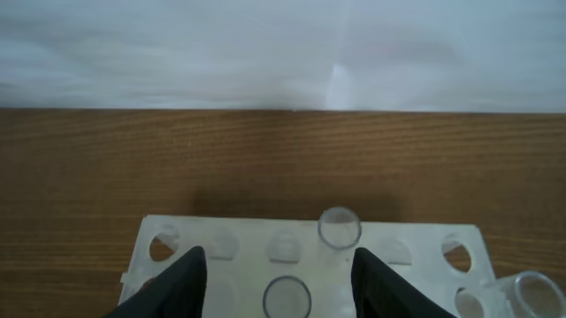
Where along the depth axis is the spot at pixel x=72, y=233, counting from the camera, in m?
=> 0.244 meters
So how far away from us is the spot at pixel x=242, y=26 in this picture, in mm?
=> 231 millimeters
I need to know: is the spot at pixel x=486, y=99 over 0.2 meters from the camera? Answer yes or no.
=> yes
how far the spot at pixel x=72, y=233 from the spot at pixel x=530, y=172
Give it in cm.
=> 42.4 centimeters
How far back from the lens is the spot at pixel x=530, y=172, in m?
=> 0.273 meters
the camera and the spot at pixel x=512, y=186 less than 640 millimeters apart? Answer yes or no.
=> yes
